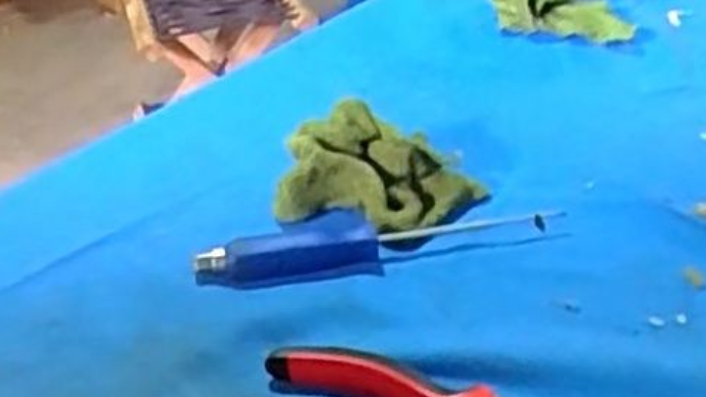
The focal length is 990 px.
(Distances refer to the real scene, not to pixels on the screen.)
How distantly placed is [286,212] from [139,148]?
116mm

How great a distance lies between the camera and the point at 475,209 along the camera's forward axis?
0.540m

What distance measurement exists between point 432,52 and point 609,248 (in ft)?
0.783

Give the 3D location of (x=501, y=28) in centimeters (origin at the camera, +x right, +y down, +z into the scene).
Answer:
(10.7, -12.3, 71.4)

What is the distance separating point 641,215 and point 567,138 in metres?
0.080

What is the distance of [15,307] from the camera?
0.489 meters

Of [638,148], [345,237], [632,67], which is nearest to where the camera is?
[345,237]

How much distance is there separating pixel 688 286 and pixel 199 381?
24.2 cm

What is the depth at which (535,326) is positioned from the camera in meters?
0.472

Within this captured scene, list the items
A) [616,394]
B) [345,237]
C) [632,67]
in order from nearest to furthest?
[616,394] → [345,237] → [632,67]

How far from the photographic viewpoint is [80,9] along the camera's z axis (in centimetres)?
225.2

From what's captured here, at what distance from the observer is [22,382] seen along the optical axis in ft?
1.494

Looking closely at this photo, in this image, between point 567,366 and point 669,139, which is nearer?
point 567,366

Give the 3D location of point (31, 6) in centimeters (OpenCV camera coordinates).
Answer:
(-72.2, -43.2, 226.1)

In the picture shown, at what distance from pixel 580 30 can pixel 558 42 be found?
20mm

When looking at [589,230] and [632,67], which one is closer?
[589,230]

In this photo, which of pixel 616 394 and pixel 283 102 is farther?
pixel 283 102

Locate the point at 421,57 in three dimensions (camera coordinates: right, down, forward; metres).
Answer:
(0.048, -0.100, 0.697)

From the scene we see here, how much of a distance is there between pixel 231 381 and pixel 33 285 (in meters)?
0.123

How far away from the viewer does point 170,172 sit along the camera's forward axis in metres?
0.577

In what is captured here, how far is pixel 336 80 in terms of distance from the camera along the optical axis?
659 mm

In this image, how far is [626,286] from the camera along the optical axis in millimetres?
490

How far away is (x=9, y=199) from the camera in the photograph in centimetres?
55.9
